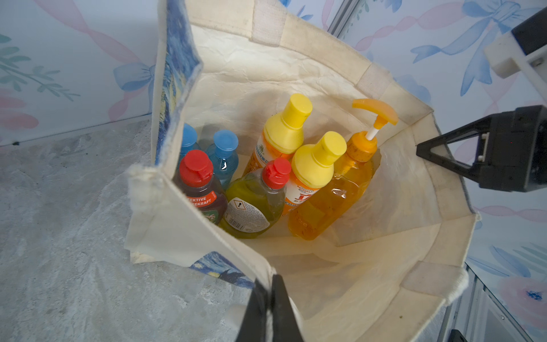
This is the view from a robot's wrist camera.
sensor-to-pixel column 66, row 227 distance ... 0.277 meters.
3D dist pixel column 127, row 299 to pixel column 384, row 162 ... 0.425 meters.
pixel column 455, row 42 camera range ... 0.427 meters.
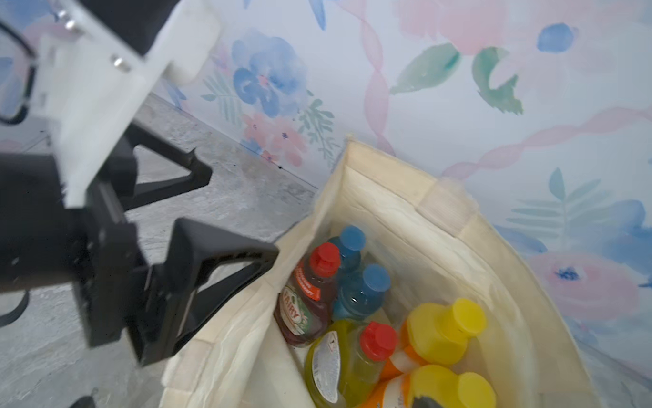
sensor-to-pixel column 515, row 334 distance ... 0.271 meters.
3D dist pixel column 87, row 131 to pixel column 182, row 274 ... 0.068 meters.
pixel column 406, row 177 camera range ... 0.301 meters.
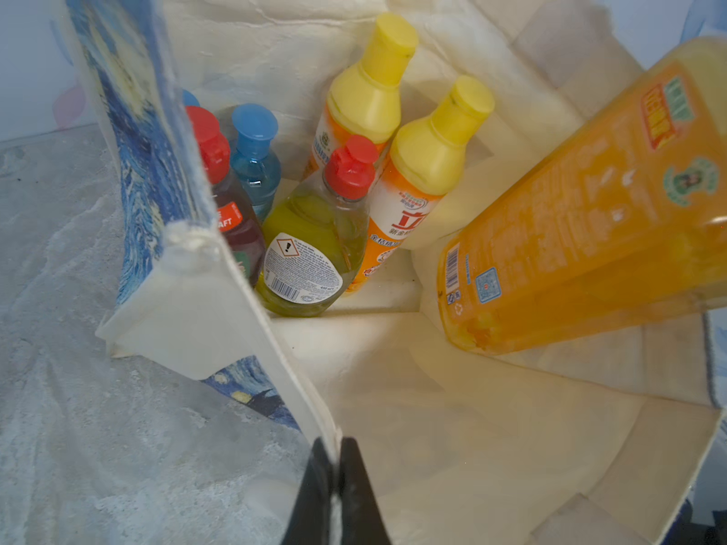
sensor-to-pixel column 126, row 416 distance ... 0.237 meters.
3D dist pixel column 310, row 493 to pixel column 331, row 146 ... 0.202 meters.
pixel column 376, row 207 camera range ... 0.241 meters.
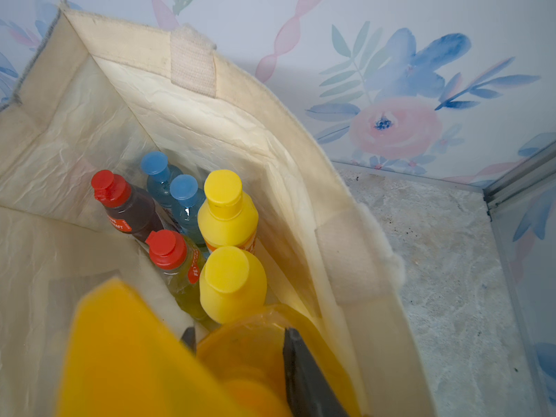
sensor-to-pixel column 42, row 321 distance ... 0.181 meters.
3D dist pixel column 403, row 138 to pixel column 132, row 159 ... 0.450 meters.
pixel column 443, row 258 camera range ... 0.429 meters.
